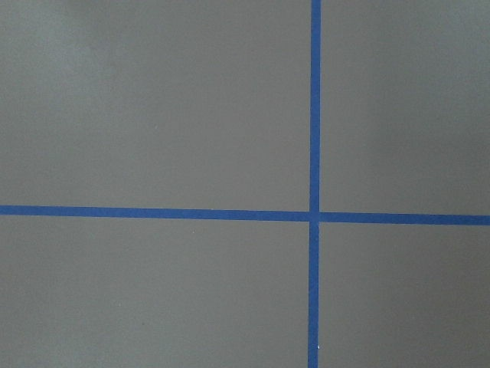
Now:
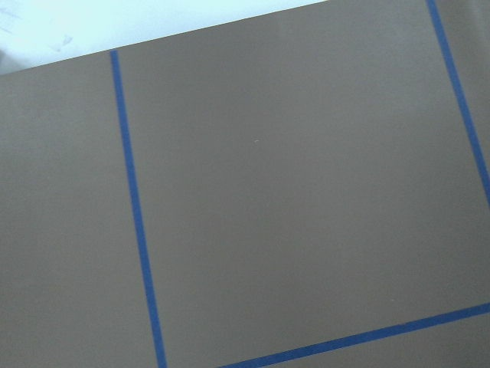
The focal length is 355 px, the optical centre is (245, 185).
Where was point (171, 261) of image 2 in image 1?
[342, 95]
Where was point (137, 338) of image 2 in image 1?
[288, 166]
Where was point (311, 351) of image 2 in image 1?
[475, 222]
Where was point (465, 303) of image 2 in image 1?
out of view
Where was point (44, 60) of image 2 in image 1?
out of view
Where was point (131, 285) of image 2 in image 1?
[293, 110]
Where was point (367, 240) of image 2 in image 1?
out of view
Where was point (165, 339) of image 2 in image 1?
[319, 173]
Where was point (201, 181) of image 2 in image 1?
[393, 17]
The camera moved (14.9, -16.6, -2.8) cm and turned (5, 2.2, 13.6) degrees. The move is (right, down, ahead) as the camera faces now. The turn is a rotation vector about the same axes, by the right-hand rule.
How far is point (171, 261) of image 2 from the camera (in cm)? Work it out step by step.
Match in image 1: (342, 95)
Lens distortion: small
Corrected for the turn = (342, 95) rotated by (-5, -2.2, -13.6) degrees = (306, 110)
Parallax in y = 110 - 261 = -151 px
Pixels from centre = 110 - 185 = -75 px
Depth = (focal length * move down - pixels from centre * move ahead) / parallax = (355 * (-16.6) - (-75) * (-2.8)) / (-151) = (-5893 - 210) / (-151) = -6103 / (-151) = 40.4 cm
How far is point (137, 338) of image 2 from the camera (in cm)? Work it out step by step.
Match in image 1: (288, 166)
Lens distortion: small
Corrected for the turn = (288, 166) rotated by (-5, -2.2, -13.6) degrees = (272, 189)
Parallax in y = 189 - 338 = -149 px
Pixels from centre = 189 - 185 = 4 px
Depth = (focal length * move down - pixels from centre * move ahead) / parallax = (355 * (-16.6) - 4 * (-2.8)) / (-149) = (-5893 - (-11.2)) / (-149) = -5881.8 / (-149) = 39.5 cm
